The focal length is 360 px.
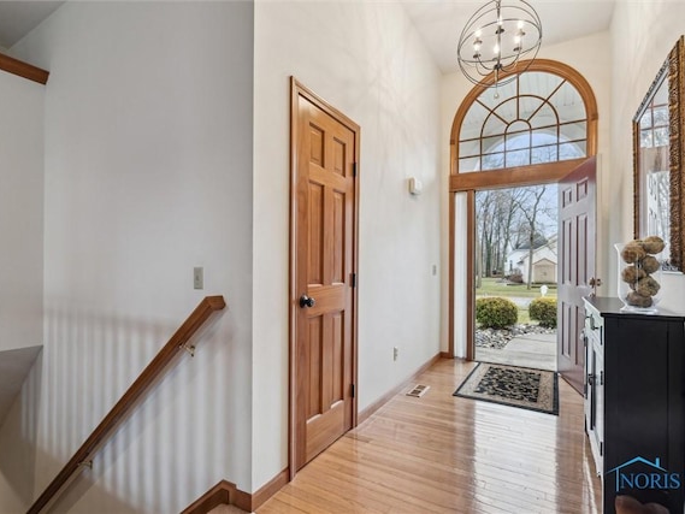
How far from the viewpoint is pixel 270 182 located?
6.26 ft

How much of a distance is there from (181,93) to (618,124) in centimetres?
353

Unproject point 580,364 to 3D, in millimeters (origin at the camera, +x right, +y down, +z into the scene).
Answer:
(2174, 976, 3235)

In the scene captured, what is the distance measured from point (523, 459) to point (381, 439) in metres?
0.90

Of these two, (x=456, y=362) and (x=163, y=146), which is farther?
(x=456, y=362)

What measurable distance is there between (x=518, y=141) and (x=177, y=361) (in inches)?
158

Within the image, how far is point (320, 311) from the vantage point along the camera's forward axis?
2.32 meters

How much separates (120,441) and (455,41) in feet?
15.2

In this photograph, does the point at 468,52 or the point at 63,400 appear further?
the point at 468,52

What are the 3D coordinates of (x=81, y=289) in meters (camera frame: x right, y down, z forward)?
(-1.89, 0.24, 2.73)

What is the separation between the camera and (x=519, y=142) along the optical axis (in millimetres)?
4066

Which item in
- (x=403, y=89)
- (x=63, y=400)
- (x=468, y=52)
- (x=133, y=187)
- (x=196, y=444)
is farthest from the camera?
(x=468, y=52)

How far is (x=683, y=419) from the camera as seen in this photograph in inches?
55.5

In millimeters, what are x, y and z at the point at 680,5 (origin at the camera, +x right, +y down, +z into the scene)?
(1526, -1134, 1581)

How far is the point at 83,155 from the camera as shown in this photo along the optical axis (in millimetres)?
2713

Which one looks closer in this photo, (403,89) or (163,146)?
(163,146)

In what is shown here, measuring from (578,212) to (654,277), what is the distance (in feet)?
6.76

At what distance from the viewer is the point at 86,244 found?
2696 mm

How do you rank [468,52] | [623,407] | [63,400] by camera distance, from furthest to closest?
[468,52] → [63,400] → [623,407]

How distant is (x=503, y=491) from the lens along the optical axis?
75.7 inches

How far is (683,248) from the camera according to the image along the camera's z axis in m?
1.46

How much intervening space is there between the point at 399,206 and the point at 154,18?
2239mm

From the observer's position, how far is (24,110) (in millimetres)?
2944
